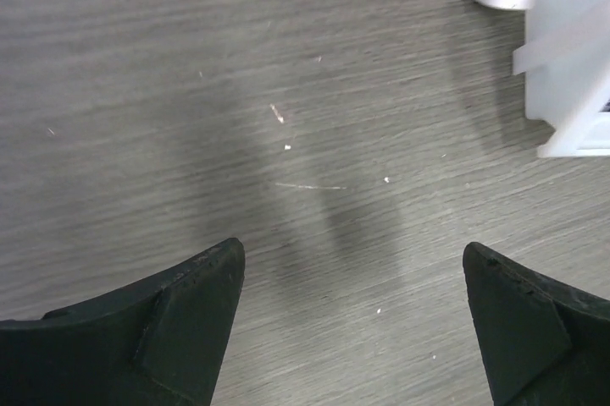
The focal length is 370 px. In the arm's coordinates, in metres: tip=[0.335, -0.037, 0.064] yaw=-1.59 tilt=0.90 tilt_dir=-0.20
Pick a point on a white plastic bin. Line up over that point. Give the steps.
White plastic bin: pixel (590, 35)
Spot straight below the gripper: (334, 239)
Offset right in the picture ~ 0.105 m
Offset up in the picture ~ 0.093 m
Picture right, in the arm's axes = (cos(yaw), sin(yaw)) = (cos(-1.59), sin(-1.59)) = (-0.019, -1.000)
Picture up, in the arm's axes = (-sin(yaw), cos(yaw)) = (1.000, -0.019)
Move = offset right * picture right + offset up * picture up = 0.105 * (-0.019, -1.000) + 0.093 * (1.000, -0.019) = (0.091, -0.107) m
Goal = tip + move = (0.335, -0.037) + (0.091, -0.107) = (0.426, -0.144) m
Length of the move = sqrt(0.091**2 + (-0.107)**2) = 0.140 m
Lined up before the move (within 0.02 m)? 0.140 >= 0.02, so no
